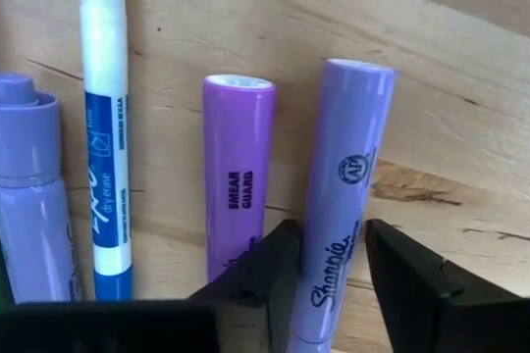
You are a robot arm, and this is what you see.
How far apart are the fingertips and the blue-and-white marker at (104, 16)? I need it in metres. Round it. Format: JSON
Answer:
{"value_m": 0.09}
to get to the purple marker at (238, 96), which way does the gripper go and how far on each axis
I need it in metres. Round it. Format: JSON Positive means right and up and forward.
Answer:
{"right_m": -0.02, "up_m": 0.05, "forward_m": -0.02}
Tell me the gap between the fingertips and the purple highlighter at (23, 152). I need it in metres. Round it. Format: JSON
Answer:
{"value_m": 0.09}
